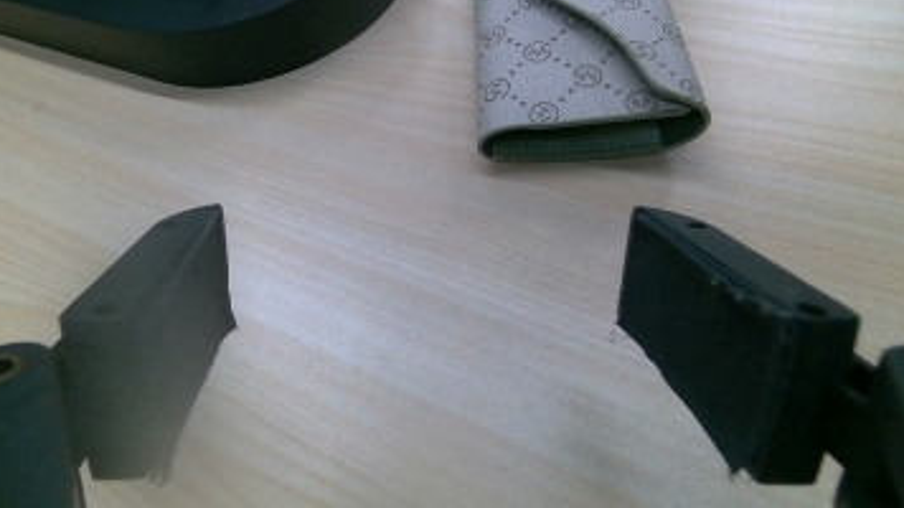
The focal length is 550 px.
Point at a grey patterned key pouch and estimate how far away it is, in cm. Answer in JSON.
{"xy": [587, 80], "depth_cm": 16.6}
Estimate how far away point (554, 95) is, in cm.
16.6
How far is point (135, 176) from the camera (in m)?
0.21
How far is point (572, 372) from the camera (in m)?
0.14
